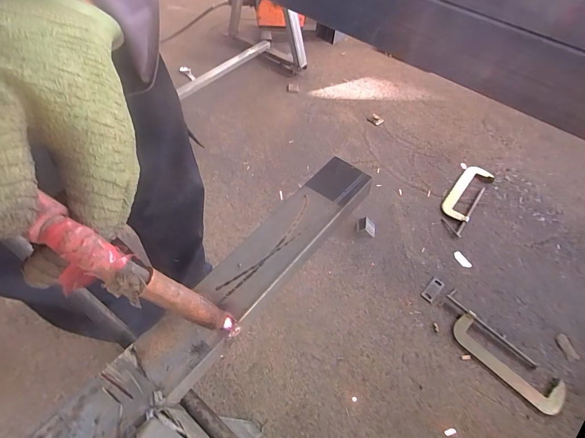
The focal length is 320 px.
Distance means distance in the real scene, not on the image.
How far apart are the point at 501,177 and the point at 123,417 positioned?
1651 millimetres

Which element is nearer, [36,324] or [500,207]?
[36,324]

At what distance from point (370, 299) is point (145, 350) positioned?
0.950 metres

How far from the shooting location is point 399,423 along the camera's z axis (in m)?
0.889

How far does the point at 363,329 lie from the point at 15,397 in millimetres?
995

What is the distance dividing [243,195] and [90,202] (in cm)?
112.6

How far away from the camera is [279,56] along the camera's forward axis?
1.874 meters

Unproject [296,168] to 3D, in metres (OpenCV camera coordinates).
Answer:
(0.016, -0.222, 1.400)

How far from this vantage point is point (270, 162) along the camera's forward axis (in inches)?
55.64

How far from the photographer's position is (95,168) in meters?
0.168

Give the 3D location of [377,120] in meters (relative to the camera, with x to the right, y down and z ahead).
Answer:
(0.436, -0.502, 1.630)

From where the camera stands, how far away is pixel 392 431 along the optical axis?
0.875 metres

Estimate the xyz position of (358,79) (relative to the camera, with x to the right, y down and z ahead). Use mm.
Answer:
(378, -799, 1826)

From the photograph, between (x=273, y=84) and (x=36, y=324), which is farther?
(x=273, y=84)

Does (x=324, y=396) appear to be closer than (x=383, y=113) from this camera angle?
Yes

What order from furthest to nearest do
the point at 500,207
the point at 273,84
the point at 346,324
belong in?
1. the point at 273,84
2. the point at 500,207
3. the point at 346,324

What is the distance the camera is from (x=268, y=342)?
980 millimetres

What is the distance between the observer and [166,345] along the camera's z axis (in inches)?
9.25

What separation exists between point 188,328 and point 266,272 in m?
0.073

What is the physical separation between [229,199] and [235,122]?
0.490 metres

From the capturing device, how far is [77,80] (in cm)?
16.2

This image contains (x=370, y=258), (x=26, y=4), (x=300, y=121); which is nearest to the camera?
(x=26, y=4)

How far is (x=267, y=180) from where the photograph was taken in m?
1.345
